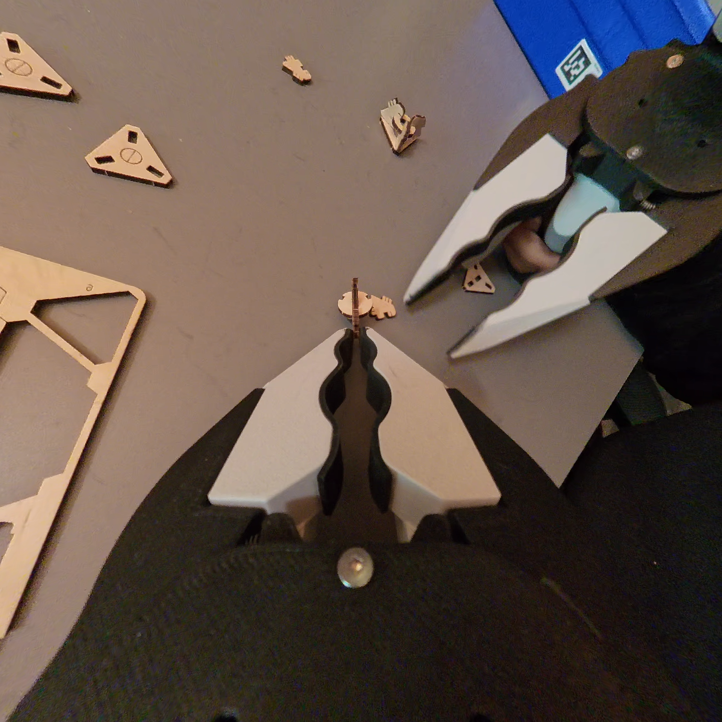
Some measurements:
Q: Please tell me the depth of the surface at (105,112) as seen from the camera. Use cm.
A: 13.4
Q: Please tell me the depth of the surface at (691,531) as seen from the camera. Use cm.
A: 18.2
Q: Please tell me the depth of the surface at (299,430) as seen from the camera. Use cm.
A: 8.0
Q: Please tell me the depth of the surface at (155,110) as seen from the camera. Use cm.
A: 14.4
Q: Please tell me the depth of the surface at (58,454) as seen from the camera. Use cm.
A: 10.1
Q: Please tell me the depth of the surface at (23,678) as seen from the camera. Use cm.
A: 8.6
